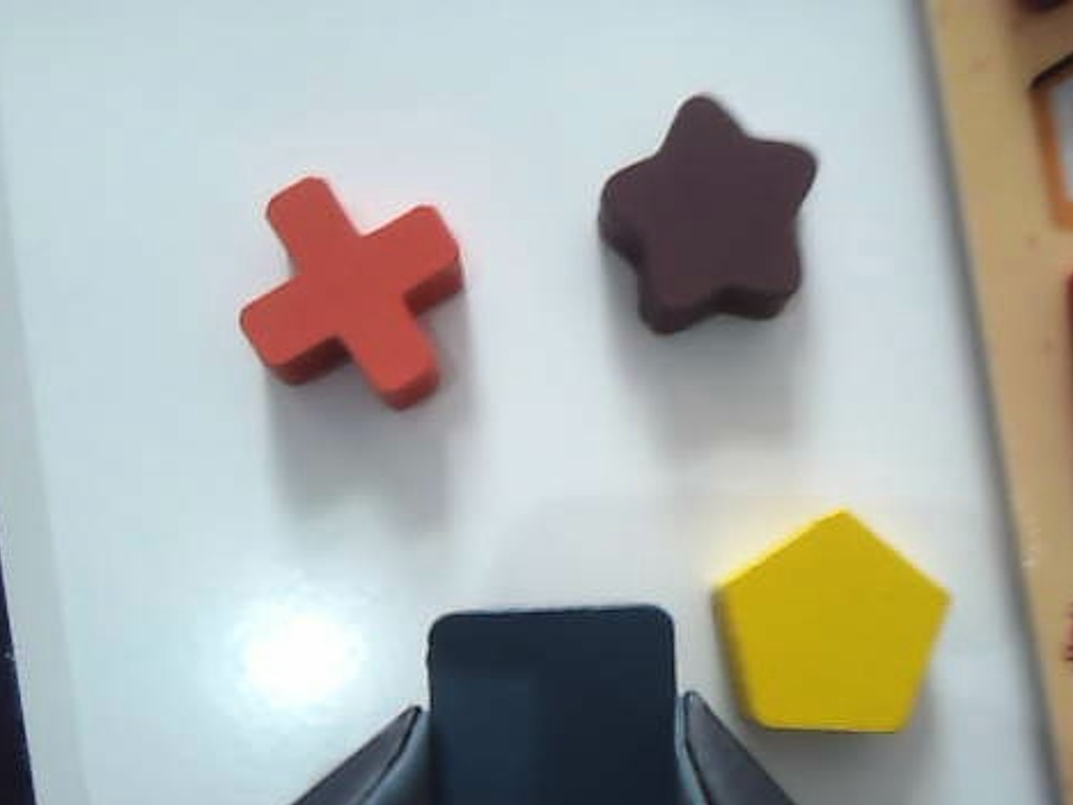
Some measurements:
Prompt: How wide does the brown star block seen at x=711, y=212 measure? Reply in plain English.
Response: It measures about 3.0 centimetres.

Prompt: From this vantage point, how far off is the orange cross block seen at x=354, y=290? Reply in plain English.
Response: It's 15.4 centimetres away.

